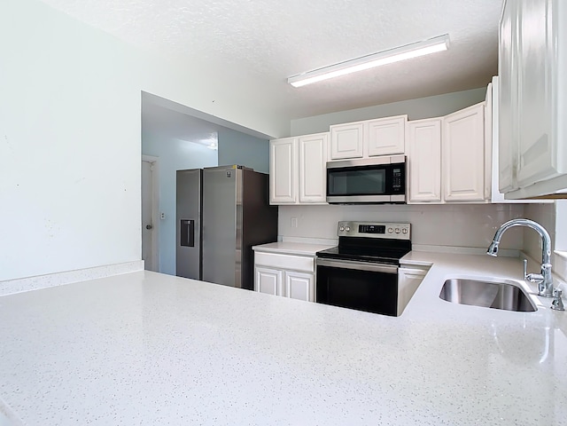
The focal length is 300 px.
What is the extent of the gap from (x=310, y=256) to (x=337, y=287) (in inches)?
14.7

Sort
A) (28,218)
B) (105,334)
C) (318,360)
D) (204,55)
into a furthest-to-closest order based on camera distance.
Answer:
(204,55)
(28,218)
(105,334)
(318,360)

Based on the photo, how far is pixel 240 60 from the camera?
7.18ft

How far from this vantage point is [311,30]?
182 centimetres

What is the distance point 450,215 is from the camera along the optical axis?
2.80 m

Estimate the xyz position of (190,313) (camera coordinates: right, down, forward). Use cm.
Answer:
(-34, 37, 112)

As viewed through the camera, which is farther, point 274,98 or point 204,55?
point 274,98

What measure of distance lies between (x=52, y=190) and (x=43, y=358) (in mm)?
1065

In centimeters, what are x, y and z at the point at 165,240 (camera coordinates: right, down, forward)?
(-184, 42, 475)

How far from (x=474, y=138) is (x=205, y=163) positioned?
4447 millimetres

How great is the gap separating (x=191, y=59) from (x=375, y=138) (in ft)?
5.51

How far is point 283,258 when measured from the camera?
294cm

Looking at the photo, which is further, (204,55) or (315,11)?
(204,55)

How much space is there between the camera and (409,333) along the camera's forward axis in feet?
3.10

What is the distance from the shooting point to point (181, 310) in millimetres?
1161

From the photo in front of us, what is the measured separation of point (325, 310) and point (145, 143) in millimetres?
4126

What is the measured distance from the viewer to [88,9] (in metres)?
1.58

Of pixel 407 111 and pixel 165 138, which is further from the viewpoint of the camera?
pixel 165 138

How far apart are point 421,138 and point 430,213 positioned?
0.73 metres

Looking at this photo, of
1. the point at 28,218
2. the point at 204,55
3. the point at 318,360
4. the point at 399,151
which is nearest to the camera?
the point at 318,360

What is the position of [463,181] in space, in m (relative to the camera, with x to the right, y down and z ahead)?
(1.40, -0.24, 2.37)

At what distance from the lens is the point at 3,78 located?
54.8 inches

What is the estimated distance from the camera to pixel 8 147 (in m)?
1.41
